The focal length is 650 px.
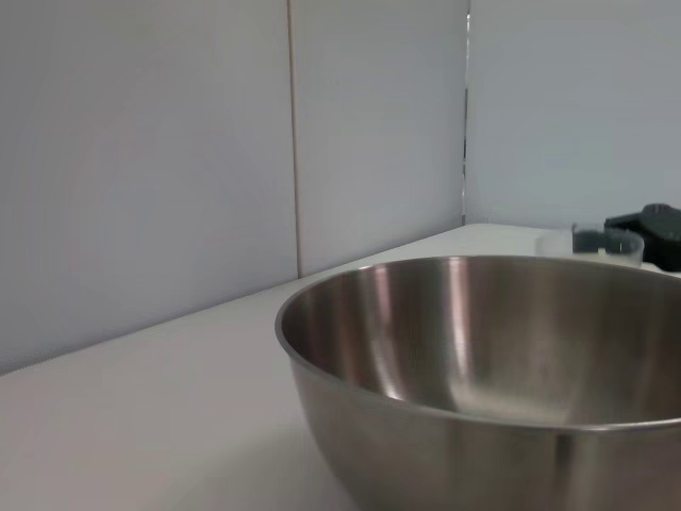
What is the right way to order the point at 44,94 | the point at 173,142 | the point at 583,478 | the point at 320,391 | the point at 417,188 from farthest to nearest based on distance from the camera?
the point at 417,188 → the point at 173,142 → the point at 44,94 → the point at 320,391 → the point at 583,478

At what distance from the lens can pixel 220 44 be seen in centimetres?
59.3

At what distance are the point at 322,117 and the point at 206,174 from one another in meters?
0.17

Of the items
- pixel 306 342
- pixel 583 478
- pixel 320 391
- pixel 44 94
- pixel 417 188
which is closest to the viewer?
pixel 583 478

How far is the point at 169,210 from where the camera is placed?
574mm

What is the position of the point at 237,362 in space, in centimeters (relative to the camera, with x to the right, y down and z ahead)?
(-7.2, 7.8, 48.7)

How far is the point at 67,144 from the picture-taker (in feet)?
1.63

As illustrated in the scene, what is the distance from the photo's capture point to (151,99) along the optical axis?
1.788 ft

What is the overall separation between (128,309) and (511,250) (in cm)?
47.8

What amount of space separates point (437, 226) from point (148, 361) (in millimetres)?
552

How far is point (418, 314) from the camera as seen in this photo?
396 millimetres

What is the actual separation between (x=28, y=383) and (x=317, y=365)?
24.7cm

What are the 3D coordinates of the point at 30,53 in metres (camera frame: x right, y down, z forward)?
(-0.216, -0.146, 0.466)

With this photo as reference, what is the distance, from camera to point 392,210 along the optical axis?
84.6 centimetres

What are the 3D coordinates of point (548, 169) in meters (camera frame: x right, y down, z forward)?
(0.303, -0.125, 0.918)

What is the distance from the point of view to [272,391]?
1.435ft

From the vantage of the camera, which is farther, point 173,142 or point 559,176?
point 559,176

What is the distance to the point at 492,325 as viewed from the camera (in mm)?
399

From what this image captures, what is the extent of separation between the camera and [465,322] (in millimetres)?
401

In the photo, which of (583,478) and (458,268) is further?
(458,268)

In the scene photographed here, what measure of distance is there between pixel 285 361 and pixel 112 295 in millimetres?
166

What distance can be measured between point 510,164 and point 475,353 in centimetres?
61.3
